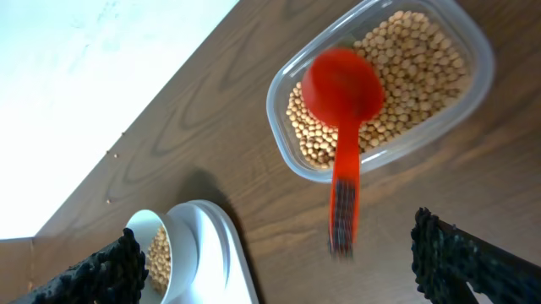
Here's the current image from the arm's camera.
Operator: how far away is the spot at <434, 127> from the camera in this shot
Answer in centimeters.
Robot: 17.6 cm.
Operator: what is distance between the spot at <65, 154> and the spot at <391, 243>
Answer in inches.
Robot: 25.5 in.
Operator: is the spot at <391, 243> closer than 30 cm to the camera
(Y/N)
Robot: Y.
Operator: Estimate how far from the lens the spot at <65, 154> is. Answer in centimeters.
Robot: 58.4 cm.
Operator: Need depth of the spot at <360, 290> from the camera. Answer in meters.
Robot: 0.255 m.
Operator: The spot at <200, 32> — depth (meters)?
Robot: 0.441 m.
